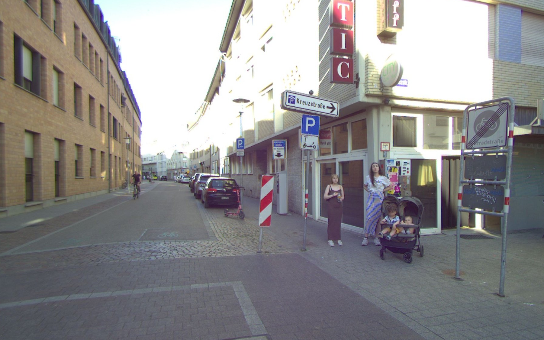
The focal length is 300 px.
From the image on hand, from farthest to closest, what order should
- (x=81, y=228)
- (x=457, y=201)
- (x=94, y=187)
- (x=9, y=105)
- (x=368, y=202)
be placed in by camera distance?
(x=94, y=187), (x=9, y=105), (x=81, y=228), (x=368, y=202), (x=457, y=201)

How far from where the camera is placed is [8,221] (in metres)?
10.5

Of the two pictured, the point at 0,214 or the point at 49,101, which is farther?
the point at 49,101

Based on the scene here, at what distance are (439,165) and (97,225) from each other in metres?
9.59

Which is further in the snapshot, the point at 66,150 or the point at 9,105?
the point at 66,150

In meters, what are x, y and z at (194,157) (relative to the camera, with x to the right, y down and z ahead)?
(-16.75, -2.71, 65.55)

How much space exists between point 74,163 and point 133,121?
35362mm

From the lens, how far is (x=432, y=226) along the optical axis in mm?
7575

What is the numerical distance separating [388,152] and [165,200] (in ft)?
42.0

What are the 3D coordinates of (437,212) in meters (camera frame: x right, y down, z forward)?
(4.29, 1.07, 7.57)

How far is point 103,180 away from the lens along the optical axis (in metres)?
26.0

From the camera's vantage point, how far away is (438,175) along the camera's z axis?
304 inches

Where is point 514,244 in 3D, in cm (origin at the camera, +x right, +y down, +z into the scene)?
(528, 156, 632)

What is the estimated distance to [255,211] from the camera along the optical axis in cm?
605

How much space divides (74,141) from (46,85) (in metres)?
4.85

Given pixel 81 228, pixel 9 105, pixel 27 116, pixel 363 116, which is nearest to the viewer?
pixel 363 116

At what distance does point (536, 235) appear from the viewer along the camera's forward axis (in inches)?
281

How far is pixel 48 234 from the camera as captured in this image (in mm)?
7821

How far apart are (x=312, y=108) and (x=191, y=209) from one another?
26.6 ft

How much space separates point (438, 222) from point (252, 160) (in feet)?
44.1

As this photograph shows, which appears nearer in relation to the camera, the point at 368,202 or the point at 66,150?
the point at 368,202

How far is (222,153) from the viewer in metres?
31.0

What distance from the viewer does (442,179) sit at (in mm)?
8052
